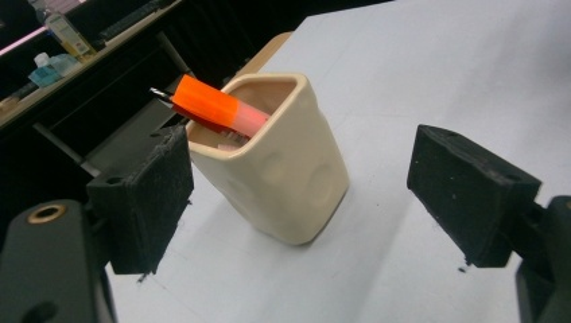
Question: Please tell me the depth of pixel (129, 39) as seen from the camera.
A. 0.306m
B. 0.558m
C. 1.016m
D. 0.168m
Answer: C

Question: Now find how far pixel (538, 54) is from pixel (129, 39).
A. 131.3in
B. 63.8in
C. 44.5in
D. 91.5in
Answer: C

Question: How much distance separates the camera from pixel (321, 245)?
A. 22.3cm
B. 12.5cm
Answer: A

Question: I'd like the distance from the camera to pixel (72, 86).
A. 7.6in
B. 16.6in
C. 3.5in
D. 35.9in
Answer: D

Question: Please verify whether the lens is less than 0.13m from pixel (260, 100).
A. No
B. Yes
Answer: A

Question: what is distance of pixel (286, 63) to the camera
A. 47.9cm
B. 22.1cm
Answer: A

